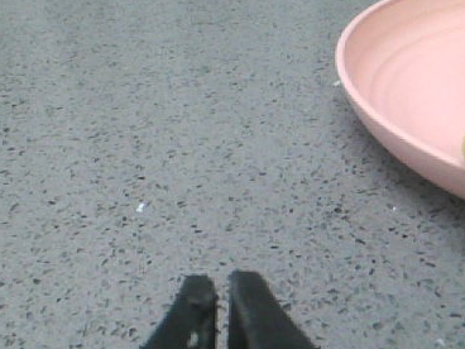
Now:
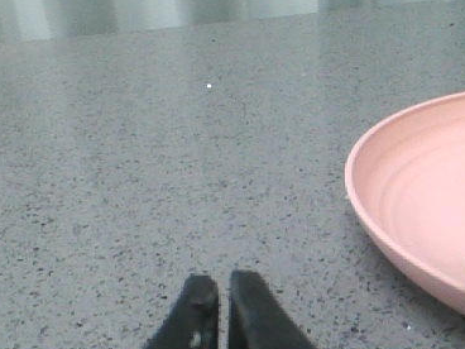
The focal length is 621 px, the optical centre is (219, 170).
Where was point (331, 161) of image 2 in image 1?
[321, 48]
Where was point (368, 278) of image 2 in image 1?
[354, 162]
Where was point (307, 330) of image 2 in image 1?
[290, 210]
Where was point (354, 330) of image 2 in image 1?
[337, 211]
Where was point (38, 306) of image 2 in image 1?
[9, 184]
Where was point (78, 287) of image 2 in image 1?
[52, 167]
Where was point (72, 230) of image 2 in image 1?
[45, 113]
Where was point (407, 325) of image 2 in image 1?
[392, 206]
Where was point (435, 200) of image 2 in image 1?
[427, 86]
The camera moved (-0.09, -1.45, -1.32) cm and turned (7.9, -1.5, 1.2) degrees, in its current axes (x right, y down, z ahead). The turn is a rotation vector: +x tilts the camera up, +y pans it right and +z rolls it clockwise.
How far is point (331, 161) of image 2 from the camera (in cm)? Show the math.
Match in image 1: (321, 48)
Lens distortion: small
Corrected for the turn = (321, 48) rotated by (-7.9, 1.5, -1.2) degrees = (334, 133)
Shift in y = 133 - 161 = -28 px
Pixels from centre = 133 - 170 = -37 px
Depth = (focal length × move down - pixels from centre × move ahead) / shift = (621 × (-1.45) - (-37) × (-1.32)) / (-28) = (-900.45 - 48.84) / (-28) = -949.29 / (-28) = 33.9 cm
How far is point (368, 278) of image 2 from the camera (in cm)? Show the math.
Match in image 1: (354, 162)
Lens distortion: small
Corrected for the turn = (354, 162) rotated by (-7.9, 1.5, -1.2) degrees = (373, 245)
Shift in y = 245 - 278 = -33 px
Pixels from centre = 245 - 170 = 75 px
Depth = (focal length × move down - pixels from centre × move ahead) / shift = (621 × (-1.45) - 75 × (-1.32)) / (-33) = (-900.45 - (-99)) / (-33) = -801.45 / (-33) = 24.3 cm
